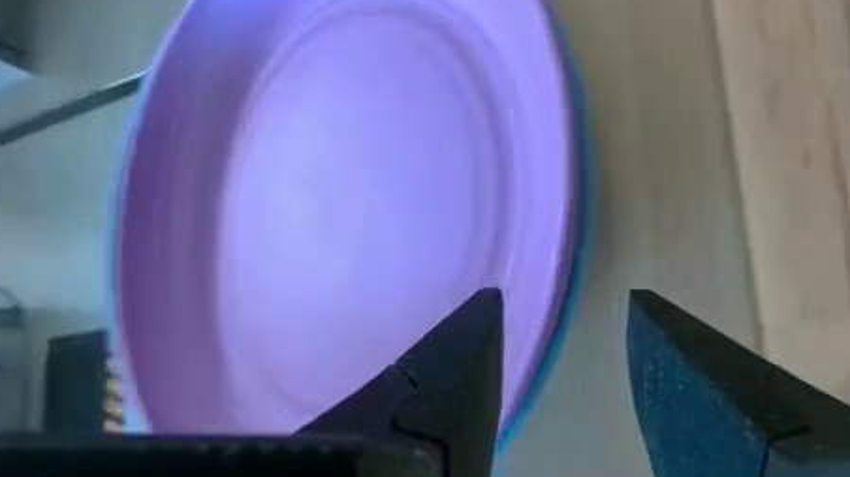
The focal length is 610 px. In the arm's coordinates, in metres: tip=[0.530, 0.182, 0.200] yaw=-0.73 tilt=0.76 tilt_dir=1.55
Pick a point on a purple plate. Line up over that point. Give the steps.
Purple plate: pixel (346, 151)
Where the gripper would land: (774, 326)
Error right in the image ≈ -0.086 m
Error up in the image ≈ 0.052 m
Image right, in the arm's axes = (cos(yaw), sin(yaw)) = (cos(-0.73), sin(-0.73)) = (0.745, -0.667)
Image up, in the arm's axes = (-sin(yaw), cos(yaw)) = (0.667, 0.745)
Move = error right * image right + error up * image up = -0.086 * (0.745, -0.667) + 0.052 * (0.667, 0.745) = (-0.029, 0.096) m
Goal = tip + move = (0.530, 0.182) + (-0.029, 0.096) = (0.501, 0.278) m
Distance to move = sqrt((-0.029)^2 + 0.096^2) = 0.100 m
Lined up to begin with (within 0.02 m)? 0.100 >= 0.02, so no
